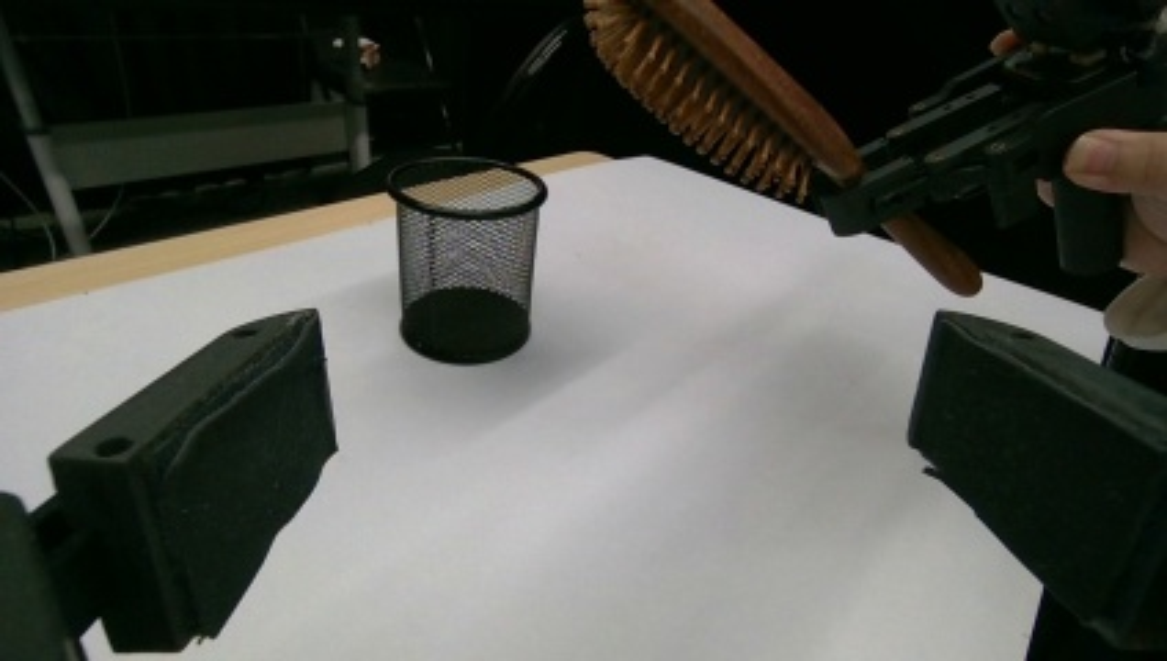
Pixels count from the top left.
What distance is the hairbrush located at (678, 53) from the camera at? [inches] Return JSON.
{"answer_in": 9.1}
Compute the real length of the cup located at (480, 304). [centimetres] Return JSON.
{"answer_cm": 12.8}
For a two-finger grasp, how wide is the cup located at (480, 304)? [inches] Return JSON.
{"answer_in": 2.9}
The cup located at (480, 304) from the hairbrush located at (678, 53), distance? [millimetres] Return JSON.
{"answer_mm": 173}
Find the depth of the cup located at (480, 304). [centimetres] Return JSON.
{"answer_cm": 34.2}
